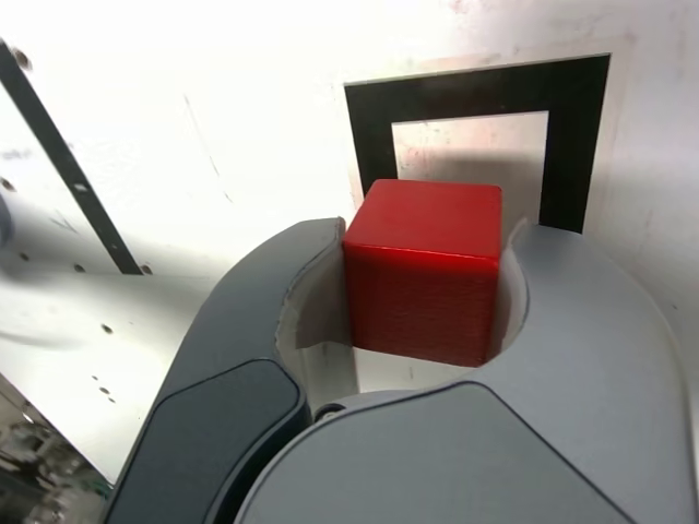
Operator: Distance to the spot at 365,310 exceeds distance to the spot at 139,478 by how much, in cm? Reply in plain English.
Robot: Around 5.7 centimeters, I think.
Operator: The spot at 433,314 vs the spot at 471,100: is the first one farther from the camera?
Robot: No
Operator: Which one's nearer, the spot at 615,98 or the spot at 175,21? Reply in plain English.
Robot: The spot at 615,98 is closer.
